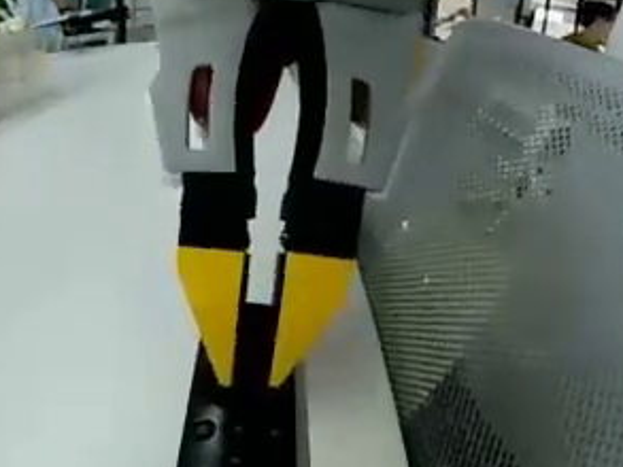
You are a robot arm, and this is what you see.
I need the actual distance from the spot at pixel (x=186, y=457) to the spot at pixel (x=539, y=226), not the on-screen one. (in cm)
18.0

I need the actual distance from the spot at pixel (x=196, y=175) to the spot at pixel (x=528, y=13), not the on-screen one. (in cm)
589.8

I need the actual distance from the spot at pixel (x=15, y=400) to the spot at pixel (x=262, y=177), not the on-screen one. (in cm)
24.9

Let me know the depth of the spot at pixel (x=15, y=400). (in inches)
5.6

